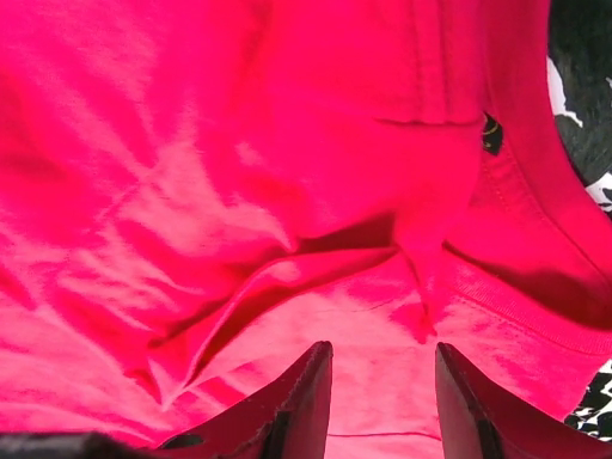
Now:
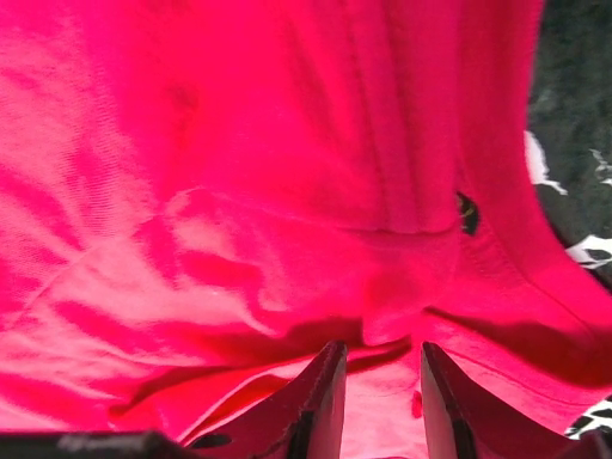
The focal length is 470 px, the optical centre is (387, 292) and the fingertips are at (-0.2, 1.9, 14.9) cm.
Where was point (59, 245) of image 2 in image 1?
[132, 162]
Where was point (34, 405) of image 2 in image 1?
[87, 330]
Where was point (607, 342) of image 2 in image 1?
out of view
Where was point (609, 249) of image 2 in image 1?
out of view
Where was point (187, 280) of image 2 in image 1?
[237, 198]
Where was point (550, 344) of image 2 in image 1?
[568, 295]
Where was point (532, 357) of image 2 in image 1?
[551, 305]
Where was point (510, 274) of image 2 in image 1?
[530, 206]
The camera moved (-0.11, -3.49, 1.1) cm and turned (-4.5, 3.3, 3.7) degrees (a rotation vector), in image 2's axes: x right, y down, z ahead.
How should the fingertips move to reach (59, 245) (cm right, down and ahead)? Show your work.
Same point in image 1: (132, 162)
Lens distortion: small
Corrected for the turn = (132, 162) rotated by (4.5, -3.3, -3.7) degrees = (79, 135)
Disparity in y = 135 - 245 = -110 px
Pixels from centre = 135 - 292 = -157 px
Depth = (focal length * move down - pixels from centre * move ahead) / disparity = (470 * (-3.49) - (-157) * 1.1) / (-110) = (-1640.3 - (-172.7)) / (-110) = -1467.6 / (-110) = 13.3 cm
Right of the camera ~ -9.4 cm
Down from the camera ~ -1.3 cm
From the fingertips = (right, down, depth) - fingertips = (-9.4, -1.3, 13.3) - (-0.2, 1.9, 14.9) = (-9.2, -3.2, -1.6) cm
Would the fingertips close on that exact spot? no
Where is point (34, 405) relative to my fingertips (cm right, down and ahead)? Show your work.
Same point in image 1: (87, 330)
Lens distortion: small
Corrected for the turn = (87, 330) rotated by (4.5, -3.3, -3.7) degrees = (51, 315)
Disparity in y = 315 - 405 = -90 px
Pixels from centre = 315 - 292 = 23 px
Depth = (focal length * move down - pixels from centre * move ahead) / disparity = (470 * (-3.49) - 23 * 1.1) / (-90) = (-1640.3 - 25.3) / (-90) = -1665.6 / (-90) = 18.5 cm
Right of the camera ~ -14.1 cm
Down from the camera ~ 4.6 cm
From the fingertips = (right, down, depth) - fingertips = (-14.1, 4.6, 18.5) - (-0.2, 1.9, 14.9) = (-13.9, 2.7, 3.6) cm
Would the fingertips close on that exact spot? no
